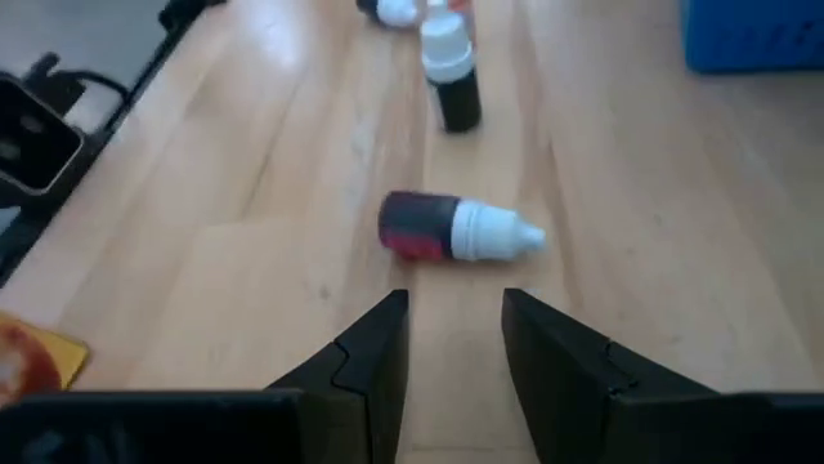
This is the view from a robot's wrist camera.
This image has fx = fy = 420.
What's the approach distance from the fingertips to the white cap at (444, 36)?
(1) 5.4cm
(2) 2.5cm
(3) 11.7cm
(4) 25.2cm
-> 1
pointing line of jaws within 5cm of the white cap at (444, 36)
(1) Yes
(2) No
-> 2
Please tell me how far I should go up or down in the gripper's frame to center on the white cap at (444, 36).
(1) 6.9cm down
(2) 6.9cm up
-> 2
